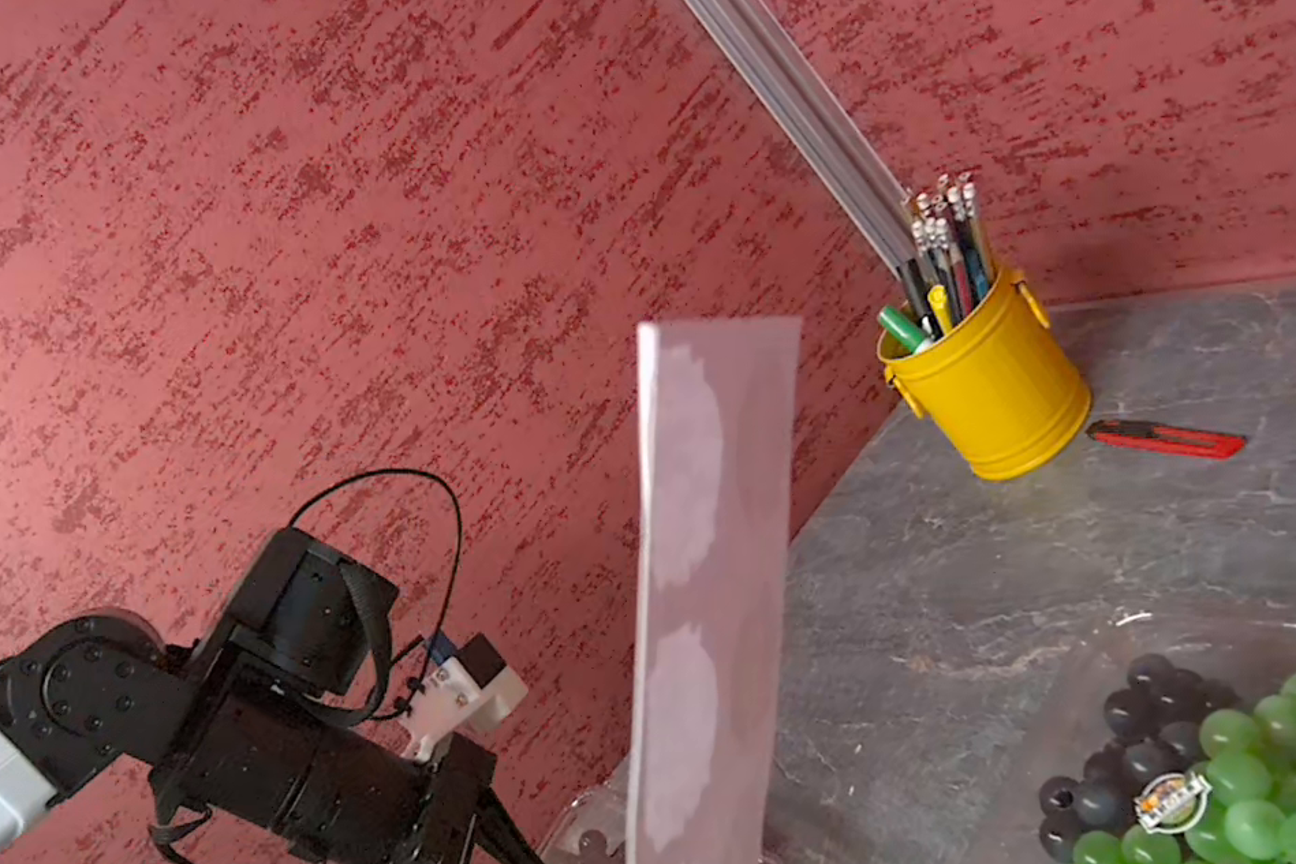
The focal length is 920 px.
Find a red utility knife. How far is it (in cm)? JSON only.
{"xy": [1123, 432], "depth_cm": 58.2}
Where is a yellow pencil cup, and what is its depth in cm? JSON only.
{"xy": [996, 385], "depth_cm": 60.5}
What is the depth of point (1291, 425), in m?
0.497
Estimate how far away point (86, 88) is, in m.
0.637
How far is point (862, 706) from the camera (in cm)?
60.9
